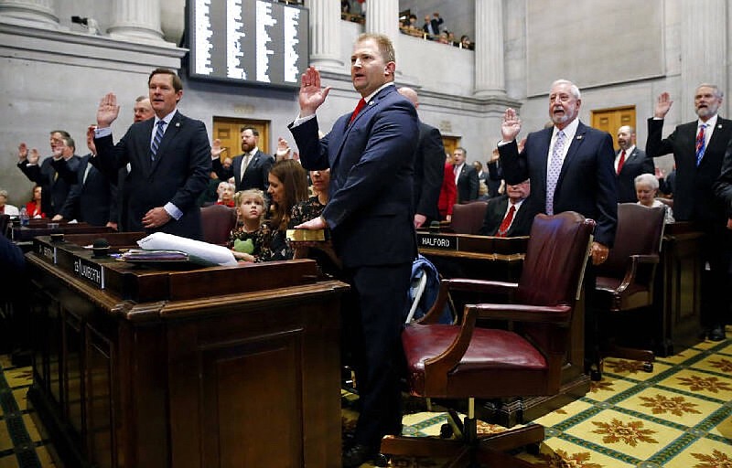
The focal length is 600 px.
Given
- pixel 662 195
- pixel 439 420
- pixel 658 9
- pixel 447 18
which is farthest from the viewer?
pixel 447 18

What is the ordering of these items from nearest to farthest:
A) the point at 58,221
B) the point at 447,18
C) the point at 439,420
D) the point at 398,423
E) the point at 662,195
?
the point at 398,423, the point at 439,420, the point at 58,221, the point at 662,195, the point at 447,18

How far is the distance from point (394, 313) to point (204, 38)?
7.14m

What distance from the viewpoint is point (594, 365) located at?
3.64 metres

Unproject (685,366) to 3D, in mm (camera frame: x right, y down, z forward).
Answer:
(2000, 833, 3727)

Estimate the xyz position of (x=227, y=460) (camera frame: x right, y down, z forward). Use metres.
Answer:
(-0.39, 0.64, 1.67)

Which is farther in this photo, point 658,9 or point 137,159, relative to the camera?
point 658,9

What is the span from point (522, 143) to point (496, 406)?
6.53ft

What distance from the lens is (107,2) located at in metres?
8.02

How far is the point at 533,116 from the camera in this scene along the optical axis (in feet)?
42.3

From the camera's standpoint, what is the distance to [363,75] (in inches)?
90.1

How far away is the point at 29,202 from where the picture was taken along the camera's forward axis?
7.13 meters

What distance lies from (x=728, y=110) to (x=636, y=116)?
1.76m

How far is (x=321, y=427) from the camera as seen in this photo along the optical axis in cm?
189

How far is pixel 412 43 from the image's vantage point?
11922 mm

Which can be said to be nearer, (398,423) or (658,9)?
(398,423)

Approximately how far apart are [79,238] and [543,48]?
1173 centimetres

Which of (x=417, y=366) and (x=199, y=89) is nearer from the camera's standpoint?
(x=417, y=366)

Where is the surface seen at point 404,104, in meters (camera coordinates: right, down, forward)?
(0.15, -0.49, 2.24)

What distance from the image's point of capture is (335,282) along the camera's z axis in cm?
194

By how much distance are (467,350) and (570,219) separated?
63 centimetres

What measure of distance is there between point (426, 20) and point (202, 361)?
12.6m

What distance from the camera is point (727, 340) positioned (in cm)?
439
